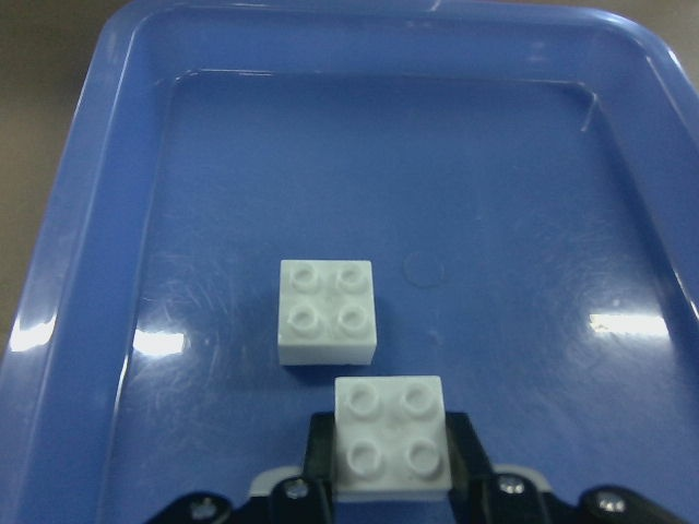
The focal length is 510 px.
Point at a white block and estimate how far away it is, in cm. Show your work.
Pixel: (326, 295)
Edges: (327, 261), (327, 364)
Apparent size = 364 - 261 = 103 px
Physical size ≈ 3.5 cm
Depth = focal length × physical size / apparent size = 510 × 3.5 / 103 = 17.3 cm
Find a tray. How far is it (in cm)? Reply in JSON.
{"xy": [496, 152], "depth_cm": 23.9}
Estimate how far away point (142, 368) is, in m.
0.171
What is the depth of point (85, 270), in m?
0.163
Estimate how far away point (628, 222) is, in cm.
22.5
